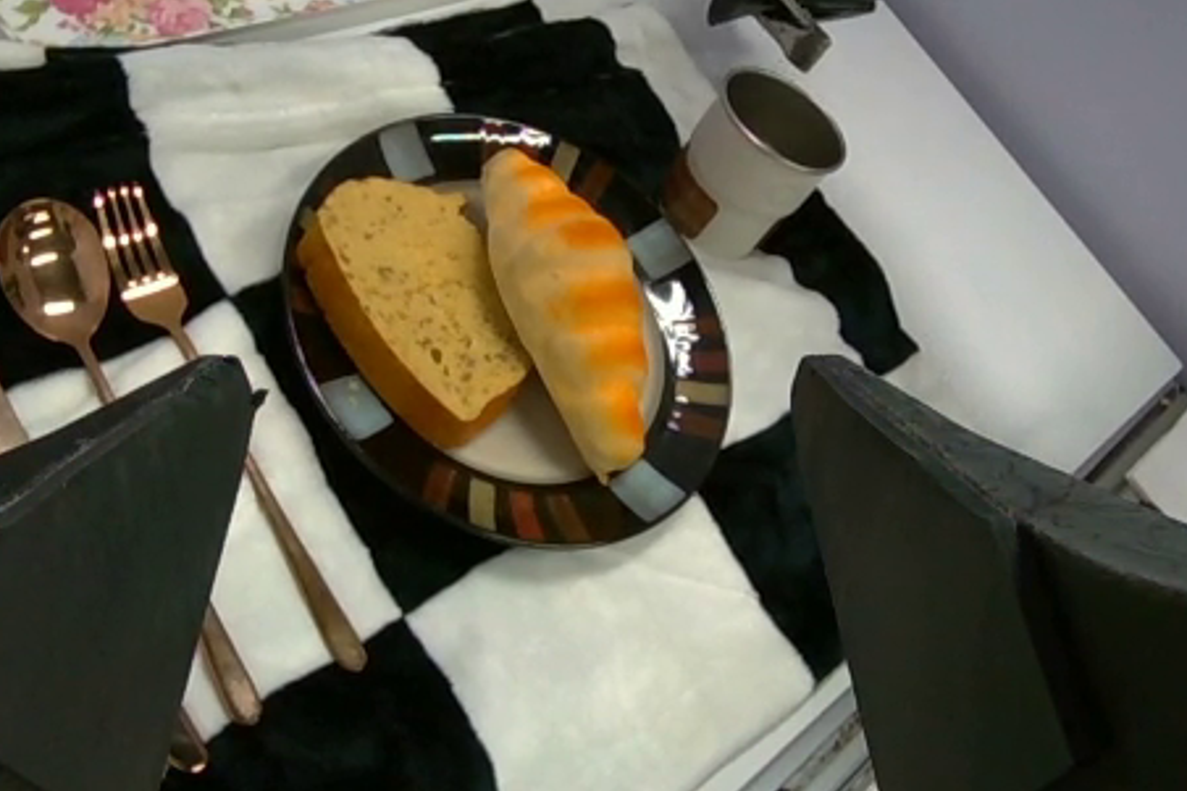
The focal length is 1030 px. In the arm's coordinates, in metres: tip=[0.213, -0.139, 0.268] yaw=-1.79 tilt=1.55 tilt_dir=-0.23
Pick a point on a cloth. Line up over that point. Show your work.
Cloth: at (576, 645)
Spot straight below the gripper: (191, 748)
Error right in the image ≈ 0.140 m
Error up in the image ≈ 0.053 m
Image right, in the arm's axes = (cos(yaw), sin(yaw)) = (cos(-1.79), sin(-1.79)) = (-0.217, -0.976)
Image up, in the arm's axes = (-sin(yaw), cos(yaw)) = (0.976, -0.217)
Move = error right × image right + error up × image up = 0.140 × (-0.217, -0.976) + 0.053 × (0.976, -0.217) = (0.021, -0.148) m
Goal = tip + move = (0.213, -0.139) + (0.021, -0.148) = (0.234, -0.287) m
Distance to move = √(0.021² + (-0.148)²) = 0.149 m
Already lined up (within 0.02 m)? 0.149 ≥ 0.02, so no
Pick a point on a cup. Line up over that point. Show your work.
Cup: at (760, 158)
Spot straight below the gripper: (191, 748)
Error right in the image ≈ 0.210 m
Error up in the image ≈ 0.285 m
Image right, in the arm's axes = (cos(yaw), sin(yaw)) = (cos(-1.79), sin(-1.79)) = (-0.217, -0.976)
Image up, in the arm's axes = (-sin(yaw), cos(yaw)) = (0.976, -0.217)
Move = error right × image right + error up × image up = 0.210 × (-0.217, -0.976) + 0.285 × (0.976, -0.217) = (0.233, -0.267) m
Goal = tip + move = (0.213, -0.139) + (0.233, -0.267) = (0.446, -0.406) m
Distance to move = √(0.233² + (-0.267)²) = 0.354 m
Already lined up (within 0.02 m)? 0.354 ≥ 0.02, so no
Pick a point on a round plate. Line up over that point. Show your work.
Round plate: at (681, 408)
Spot straight below the gripper: (191, 748)
Error right in the image ≈ 0.191 m
Error up in the image ≈ 0.168 m
Image right, in the arm's axes = (cos(yaw), sin(yaw)) = (cos(-1.79), sin(-1.79)) = (-0.217, -0.976)
Image up, in the arm's axes = (-sin(yaw), cos(yaw)) = (0.976, -0.217)
Move = error right × image right + error up × image up = 0.191 × (-0.217, -0.976) + 0.168 × (0.976, -0.217) = (0.123, -0.223) m
Goal = tip + move = (0.213, -0.139) + (0.123, -0.223) = (0.336, -0.362) m
Distance to move = √(0.123² + (-0.223)²) = 0.255 m
Already lined up (within 0.02 m)? 0.255 ≥ 0.02, so no
